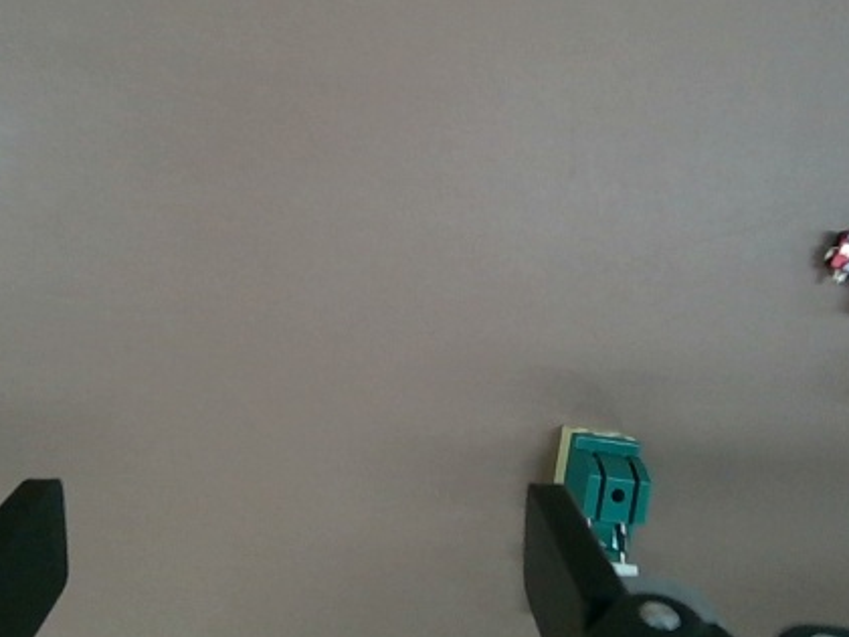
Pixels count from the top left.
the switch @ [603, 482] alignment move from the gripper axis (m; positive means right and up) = (0.167, -0.116)
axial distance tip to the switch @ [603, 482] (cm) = 29.9
